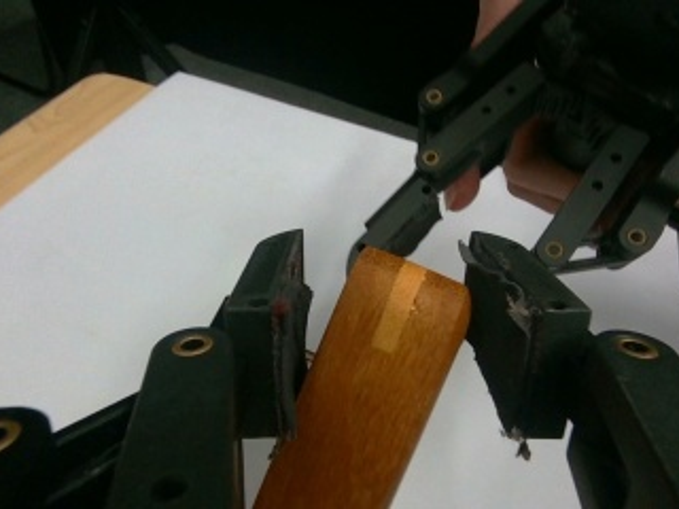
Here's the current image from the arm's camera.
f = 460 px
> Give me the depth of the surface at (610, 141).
roughly 5.4 inches
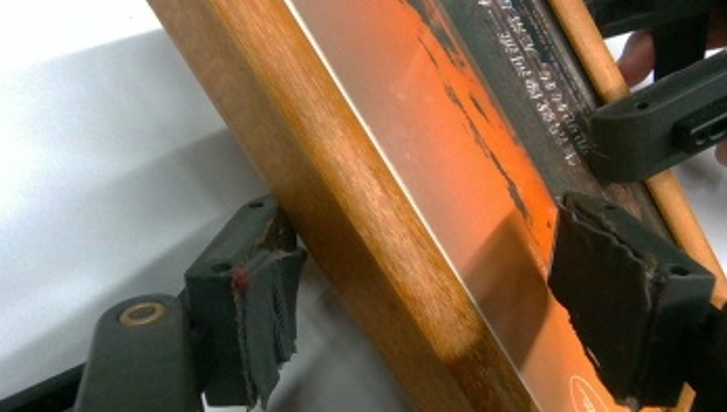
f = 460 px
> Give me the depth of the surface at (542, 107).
roughly 4.9 inches
